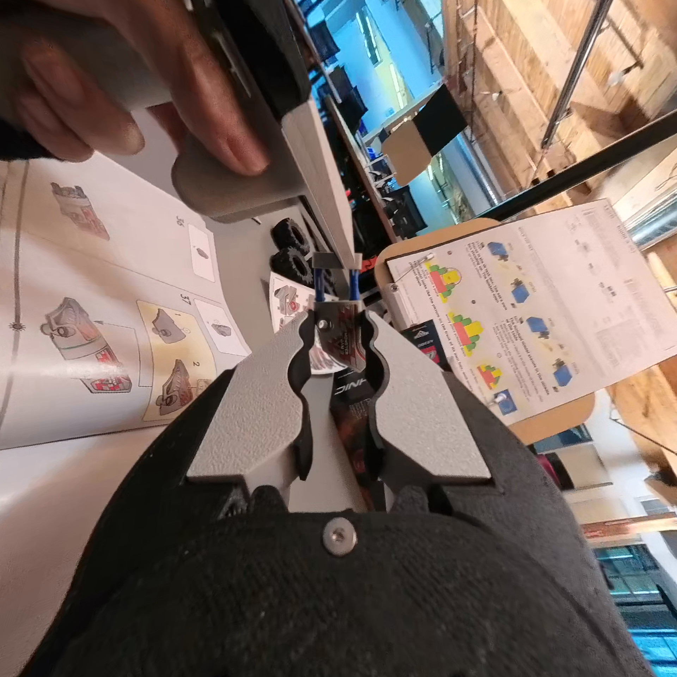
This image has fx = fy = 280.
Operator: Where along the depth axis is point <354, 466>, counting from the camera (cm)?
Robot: That's 31 cm.
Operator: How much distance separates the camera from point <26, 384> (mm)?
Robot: Roughly 102 mm.
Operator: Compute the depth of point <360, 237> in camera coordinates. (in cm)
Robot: Approximately 226 cm.
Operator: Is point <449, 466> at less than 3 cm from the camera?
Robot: no
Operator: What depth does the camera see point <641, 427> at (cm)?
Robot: Roughly 493 cm.
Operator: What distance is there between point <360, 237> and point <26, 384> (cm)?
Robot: About 232 cm.
